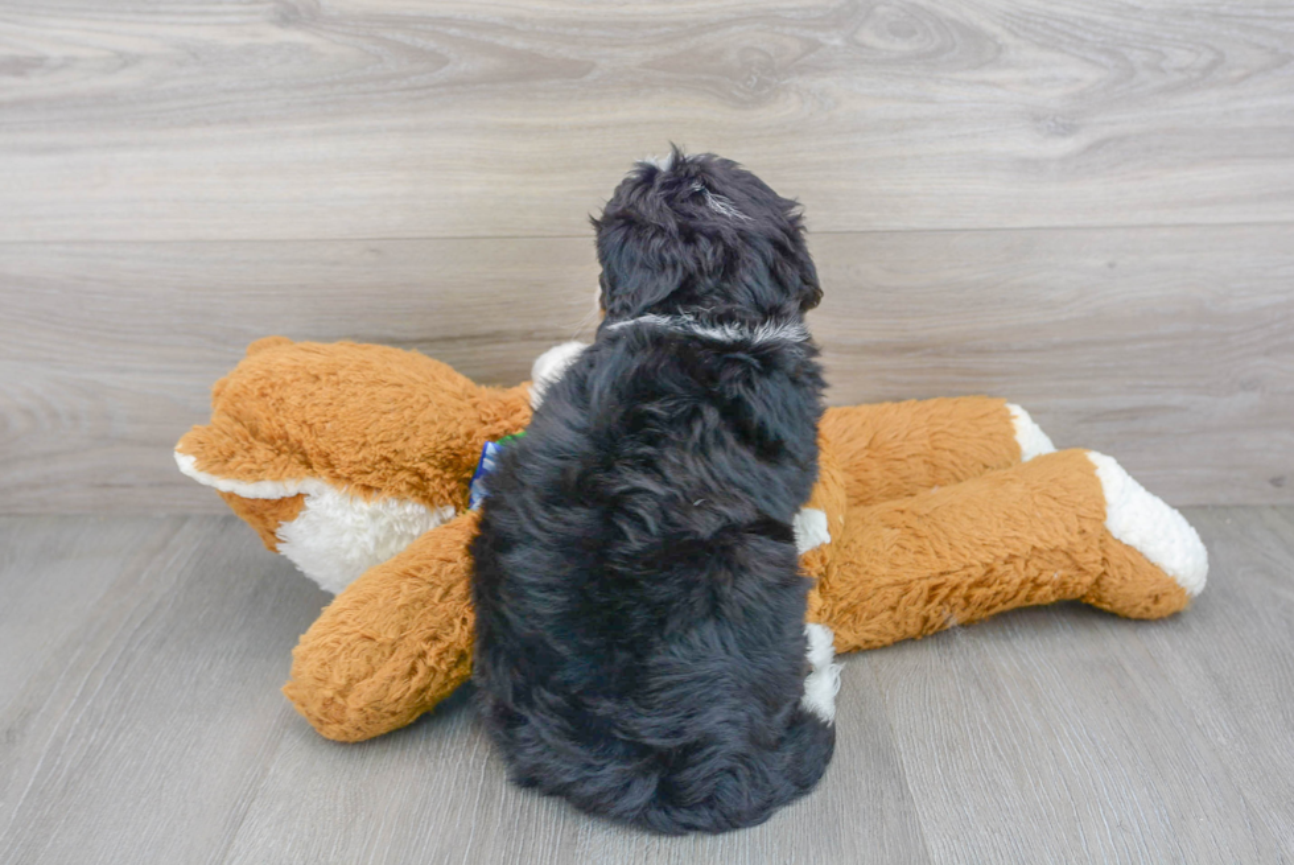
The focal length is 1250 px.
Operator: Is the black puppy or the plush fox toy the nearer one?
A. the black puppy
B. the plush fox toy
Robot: A
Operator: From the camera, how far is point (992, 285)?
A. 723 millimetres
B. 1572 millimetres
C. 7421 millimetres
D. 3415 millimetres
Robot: A
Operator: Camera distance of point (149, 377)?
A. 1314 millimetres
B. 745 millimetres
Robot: B
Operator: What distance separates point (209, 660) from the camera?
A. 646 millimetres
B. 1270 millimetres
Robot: A
